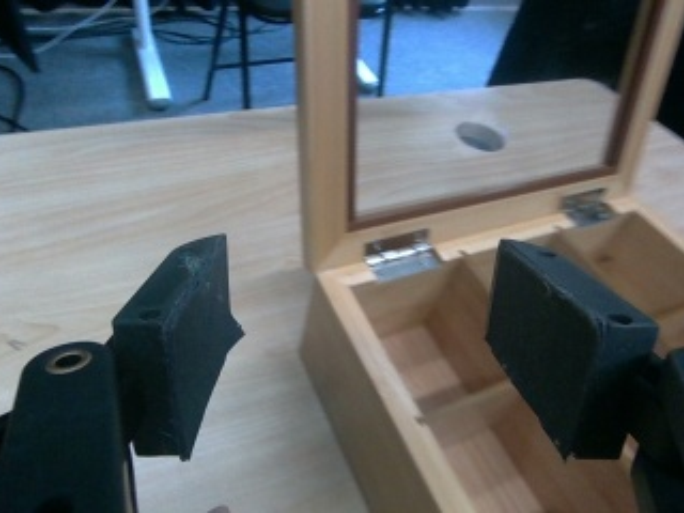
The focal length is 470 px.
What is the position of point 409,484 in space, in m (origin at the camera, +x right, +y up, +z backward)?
(0.026, -0.087, -0.179)

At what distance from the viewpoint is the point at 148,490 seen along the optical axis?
211mm

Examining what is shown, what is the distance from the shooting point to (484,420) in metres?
0.23

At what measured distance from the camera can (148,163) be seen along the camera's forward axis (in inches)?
14.19

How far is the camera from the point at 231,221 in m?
0.33

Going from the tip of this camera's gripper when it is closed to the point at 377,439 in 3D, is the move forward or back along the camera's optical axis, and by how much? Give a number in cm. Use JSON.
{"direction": "forward", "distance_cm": 8.2}

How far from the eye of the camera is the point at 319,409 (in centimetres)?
25.2

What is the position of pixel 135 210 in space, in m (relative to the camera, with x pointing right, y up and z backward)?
(-0.148, 0.033, -0.325)

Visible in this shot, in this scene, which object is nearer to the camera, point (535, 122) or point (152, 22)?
point (535, 122)

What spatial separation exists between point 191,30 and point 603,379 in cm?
204.5

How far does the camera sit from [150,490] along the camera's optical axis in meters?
0.21

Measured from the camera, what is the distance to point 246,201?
350 mm

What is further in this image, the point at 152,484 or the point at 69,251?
the point at 69,251

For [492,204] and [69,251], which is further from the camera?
[69,251]

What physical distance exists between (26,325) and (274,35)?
1.81 m

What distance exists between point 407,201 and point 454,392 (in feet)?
0.37

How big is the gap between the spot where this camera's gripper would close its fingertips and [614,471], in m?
0.15

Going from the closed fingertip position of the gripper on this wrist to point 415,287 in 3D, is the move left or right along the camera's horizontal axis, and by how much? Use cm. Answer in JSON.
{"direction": "right", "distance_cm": 3.5}

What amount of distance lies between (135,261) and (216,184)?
0.09m

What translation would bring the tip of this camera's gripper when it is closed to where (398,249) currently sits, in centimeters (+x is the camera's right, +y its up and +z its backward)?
(2.5, 1.1, -12.5)

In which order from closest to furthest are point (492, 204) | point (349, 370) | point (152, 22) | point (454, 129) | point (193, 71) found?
point (349, 370), point (492, 204), point (454, 129), point (193, 71), point (152, 22)

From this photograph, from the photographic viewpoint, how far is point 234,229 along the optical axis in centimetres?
32.9

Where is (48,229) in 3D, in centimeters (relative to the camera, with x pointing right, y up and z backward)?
(-19.8, 1.8, -30.0)

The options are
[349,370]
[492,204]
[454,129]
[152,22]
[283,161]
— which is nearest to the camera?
[349,370]

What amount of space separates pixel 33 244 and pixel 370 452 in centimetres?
24.9

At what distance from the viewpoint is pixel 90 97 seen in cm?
140.7

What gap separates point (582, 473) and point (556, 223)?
13.7 cm
